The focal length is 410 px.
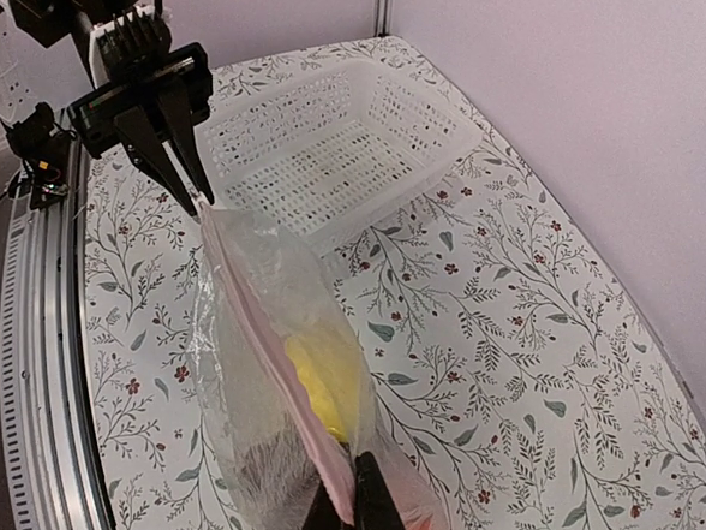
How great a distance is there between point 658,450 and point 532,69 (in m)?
0.57

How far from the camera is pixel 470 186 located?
593mm

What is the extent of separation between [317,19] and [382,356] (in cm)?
77.5

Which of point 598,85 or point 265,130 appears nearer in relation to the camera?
point 598,85

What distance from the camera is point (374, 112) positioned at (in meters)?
0.65

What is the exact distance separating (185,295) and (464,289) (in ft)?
1.14

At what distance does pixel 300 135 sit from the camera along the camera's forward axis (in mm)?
625

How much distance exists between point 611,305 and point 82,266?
2.437 feet

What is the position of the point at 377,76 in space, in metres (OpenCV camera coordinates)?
(0.040, -0.299, 0.602)

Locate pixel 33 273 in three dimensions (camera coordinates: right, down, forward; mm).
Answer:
(-475, 15, 480)

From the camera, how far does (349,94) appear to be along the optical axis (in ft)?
2.08

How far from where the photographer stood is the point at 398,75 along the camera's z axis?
57.6 cm

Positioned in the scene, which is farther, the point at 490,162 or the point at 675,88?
the point at 490,162

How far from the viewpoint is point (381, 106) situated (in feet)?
2.05

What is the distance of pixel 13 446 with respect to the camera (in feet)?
1.14

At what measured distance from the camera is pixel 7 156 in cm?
62.2

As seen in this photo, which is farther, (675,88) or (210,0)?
(210,0)
